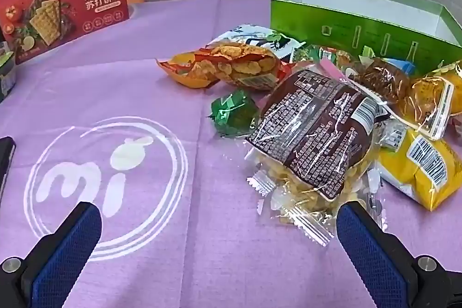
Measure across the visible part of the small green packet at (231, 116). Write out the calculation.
Physical size: about 3.8 cm
Opposite edges: (214, 125), (256, 105)
Size in pixels = sqrt((256 - 214)^2 + (125 - 105)^2) = 47 px
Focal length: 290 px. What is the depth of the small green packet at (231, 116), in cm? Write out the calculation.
Distance = focal length * physical size / size in pixels = 290 * 3.8 / 47 = 23.4 cm
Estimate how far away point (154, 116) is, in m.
0.272
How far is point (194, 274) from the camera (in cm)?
15.7
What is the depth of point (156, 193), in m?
0.205
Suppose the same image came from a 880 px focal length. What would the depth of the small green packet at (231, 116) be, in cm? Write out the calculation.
Distance = focal length * physical size / size in pixels = 880 * 3.8 / 47 = 71.1 cm
